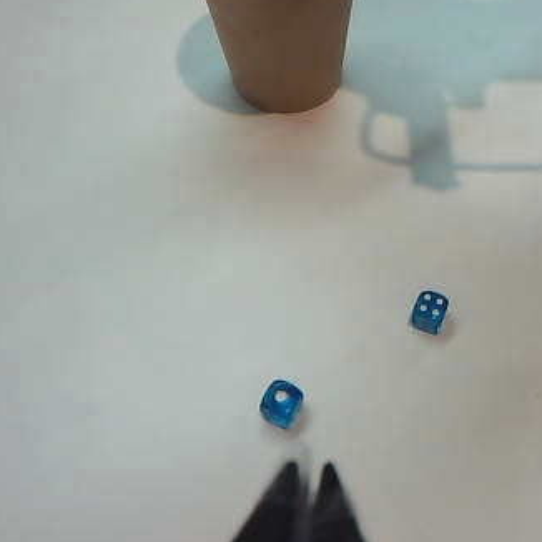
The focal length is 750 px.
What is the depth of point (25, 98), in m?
0.34
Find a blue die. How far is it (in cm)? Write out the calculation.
Location: (283, 398)
Endpoints: (271, 422), (291, 382)
Span in the image = sqrt((291 - 271)**2 + (422 - 382)**2) = 45 px
True span ~ 1.4 cm
Distance from the camera = focal length * true span / span in the image = 750 * 1.4 / 45 = 23.3 cm
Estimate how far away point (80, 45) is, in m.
0.36
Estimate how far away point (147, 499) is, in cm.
24.4
